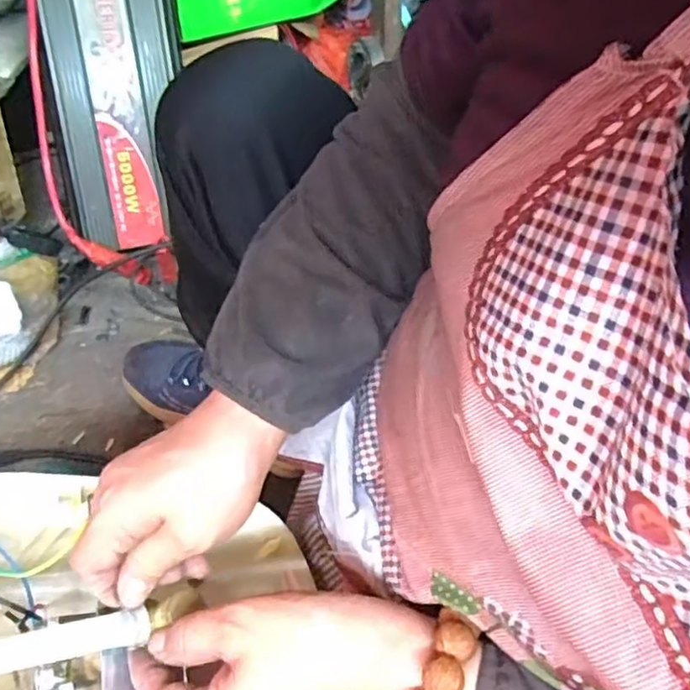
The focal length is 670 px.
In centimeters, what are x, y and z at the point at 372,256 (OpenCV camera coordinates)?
(1.5, -5.1, 38.8)

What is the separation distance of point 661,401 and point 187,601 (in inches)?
12.03

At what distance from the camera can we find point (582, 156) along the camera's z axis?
0.669 feet

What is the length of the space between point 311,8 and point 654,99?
3.262ft

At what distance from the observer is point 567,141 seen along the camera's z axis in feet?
0.681

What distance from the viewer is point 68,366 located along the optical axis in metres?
0.879

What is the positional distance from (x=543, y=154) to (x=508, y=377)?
2.82 inches

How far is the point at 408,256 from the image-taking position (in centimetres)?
39.6

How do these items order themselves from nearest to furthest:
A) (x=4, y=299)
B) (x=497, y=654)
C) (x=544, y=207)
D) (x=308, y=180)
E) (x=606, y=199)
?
1. (x=606, y=199)
2. (x=544, y=207)
3. (x=497, y=654)
4. (x=308, y=180)
5. (x=4, y=299)

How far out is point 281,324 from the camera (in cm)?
37.4

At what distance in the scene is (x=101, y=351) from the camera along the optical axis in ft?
2.953

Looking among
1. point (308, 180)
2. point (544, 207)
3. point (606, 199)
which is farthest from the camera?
point (308, 180)

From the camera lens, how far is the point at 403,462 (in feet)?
1.099

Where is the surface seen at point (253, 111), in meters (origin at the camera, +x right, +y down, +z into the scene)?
(-0.063, -0.161, 0.451)

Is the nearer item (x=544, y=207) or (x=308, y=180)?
(x=544, y=207)

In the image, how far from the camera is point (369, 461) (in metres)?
0.428

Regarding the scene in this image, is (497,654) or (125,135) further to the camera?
(125,135)

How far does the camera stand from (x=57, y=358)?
88.1cm

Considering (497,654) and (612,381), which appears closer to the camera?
(612,381)

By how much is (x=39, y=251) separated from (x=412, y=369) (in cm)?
71.7

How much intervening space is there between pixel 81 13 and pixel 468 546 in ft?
2.562

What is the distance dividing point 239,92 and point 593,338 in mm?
331

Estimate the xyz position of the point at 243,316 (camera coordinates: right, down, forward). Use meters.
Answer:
(-0.058, -0.016, 0.374)
